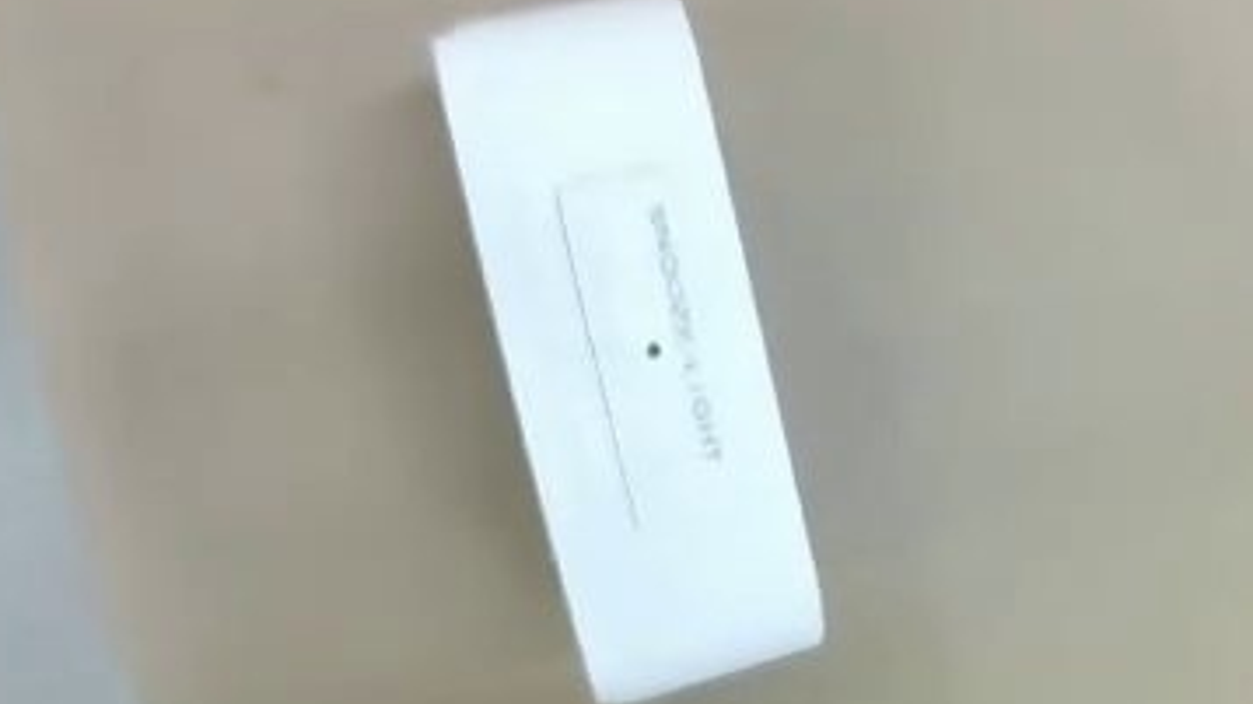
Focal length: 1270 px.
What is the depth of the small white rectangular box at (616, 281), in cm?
24.2
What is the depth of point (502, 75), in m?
0.219
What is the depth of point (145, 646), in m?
0.301
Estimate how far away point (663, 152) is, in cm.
22.4
